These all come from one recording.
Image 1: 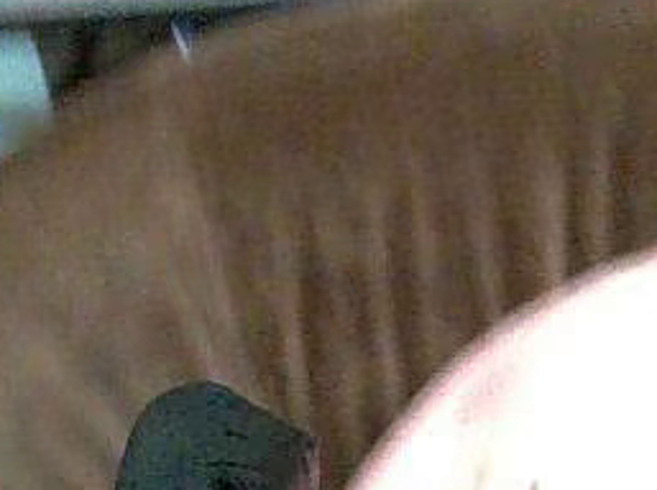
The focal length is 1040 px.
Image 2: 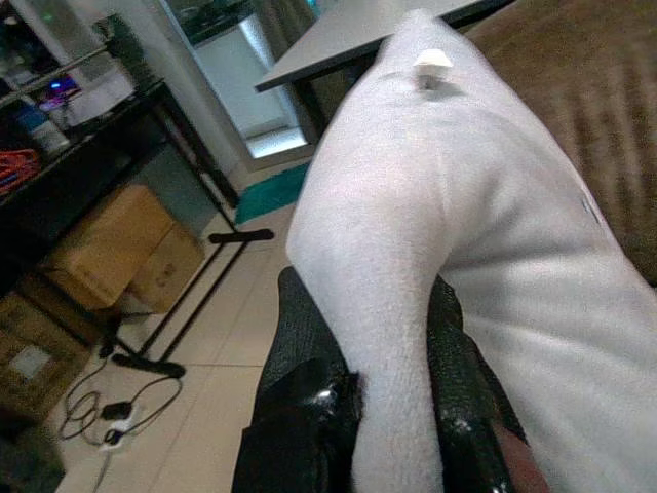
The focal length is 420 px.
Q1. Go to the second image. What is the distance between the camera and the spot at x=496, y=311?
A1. 10.3 centimetres

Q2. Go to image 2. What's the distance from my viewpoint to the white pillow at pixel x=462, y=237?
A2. 8.9 centimetres

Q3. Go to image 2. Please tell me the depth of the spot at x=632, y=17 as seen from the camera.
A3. 40.8 centimetres

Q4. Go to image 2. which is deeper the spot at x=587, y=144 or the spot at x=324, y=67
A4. the spot at x=324, y=67

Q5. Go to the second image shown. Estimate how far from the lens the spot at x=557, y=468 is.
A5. 9.3 centimetres

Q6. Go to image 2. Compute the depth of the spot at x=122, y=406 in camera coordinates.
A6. 117.8 centimetres

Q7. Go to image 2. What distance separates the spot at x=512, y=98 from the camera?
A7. 15.8 centimetres

